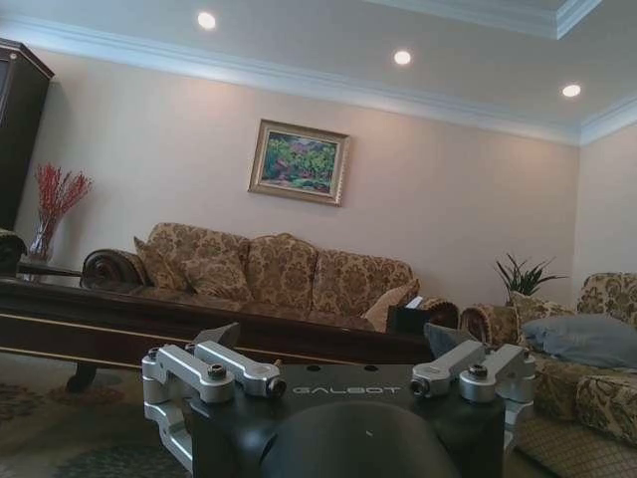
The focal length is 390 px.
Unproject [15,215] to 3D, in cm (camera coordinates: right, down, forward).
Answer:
(-244.1, -21.5, 316.2)

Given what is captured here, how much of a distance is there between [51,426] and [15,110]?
269.1 centimetres

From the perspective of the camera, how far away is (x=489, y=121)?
365.9cm

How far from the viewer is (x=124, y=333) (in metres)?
1.142

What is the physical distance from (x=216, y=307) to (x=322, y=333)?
1.097 ft

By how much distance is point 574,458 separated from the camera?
143.5 centimetres

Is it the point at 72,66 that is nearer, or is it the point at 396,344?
the point at 396,344

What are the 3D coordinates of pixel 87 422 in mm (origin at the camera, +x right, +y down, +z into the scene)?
(-857, 686, 1461)

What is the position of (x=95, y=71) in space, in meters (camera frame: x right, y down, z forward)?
(-1.920, -1.501, 3.394)

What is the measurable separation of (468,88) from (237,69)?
6.777 ft

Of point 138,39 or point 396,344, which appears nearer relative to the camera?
point 396,344

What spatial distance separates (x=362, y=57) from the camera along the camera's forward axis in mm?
3211

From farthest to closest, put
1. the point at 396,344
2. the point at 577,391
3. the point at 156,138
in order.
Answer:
1. the point at 156,138
2. the point at 577,391
3. the point at 396,344

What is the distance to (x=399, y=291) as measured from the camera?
8.742ft

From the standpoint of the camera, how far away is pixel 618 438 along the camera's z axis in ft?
4.097

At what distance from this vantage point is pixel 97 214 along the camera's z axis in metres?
3.250

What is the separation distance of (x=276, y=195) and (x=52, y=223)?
1.786 m

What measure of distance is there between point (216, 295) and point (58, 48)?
8.966 feet

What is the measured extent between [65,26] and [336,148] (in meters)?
2.608

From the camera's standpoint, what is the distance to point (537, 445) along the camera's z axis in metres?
1.630

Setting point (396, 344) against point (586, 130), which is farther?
point (586, 130)

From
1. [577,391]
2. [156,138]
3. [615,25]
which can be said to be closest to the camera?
[577,391]

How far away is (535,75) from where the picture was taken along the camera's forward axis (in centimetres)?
309.4
